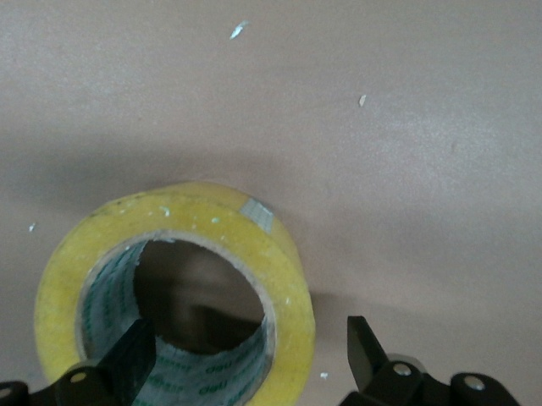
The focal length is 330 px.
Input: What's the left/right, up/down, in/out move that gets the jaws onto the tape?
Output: Left 6.2 cm; up 2.6 cm; back 3.4 cm
